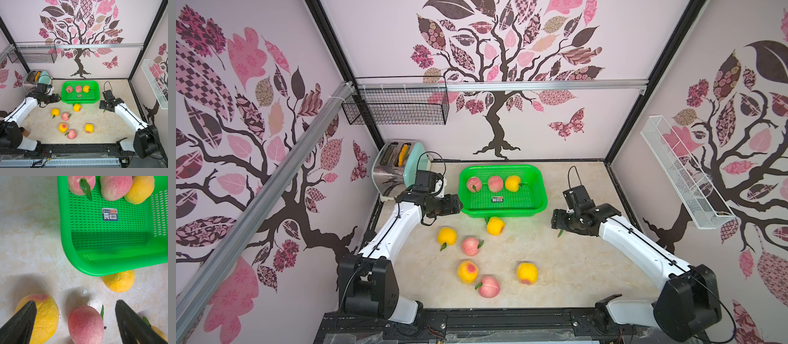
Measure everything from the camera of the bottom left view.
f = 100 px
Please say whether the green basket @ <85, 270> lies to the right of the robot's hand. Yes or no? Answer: yes
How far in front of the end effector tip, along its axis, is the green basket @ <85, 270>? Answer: Roughly 6.4 cm ahead of the tips.
